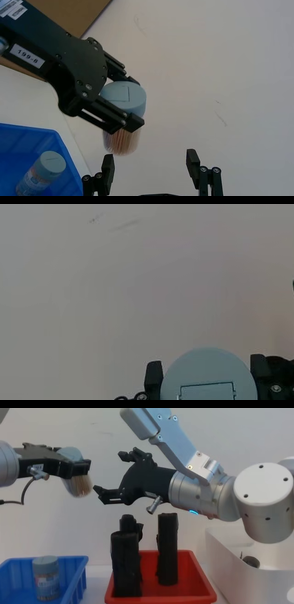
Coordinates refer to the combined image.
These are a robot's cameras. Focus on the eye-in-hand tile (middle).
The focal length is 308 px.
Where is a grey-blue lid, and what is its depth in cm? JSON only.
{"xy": [209, 393], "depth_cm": 16.3}
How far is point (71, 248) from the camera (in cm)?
36.3
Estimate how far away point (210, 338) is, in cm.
45.3
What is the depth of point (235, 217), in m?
0.433
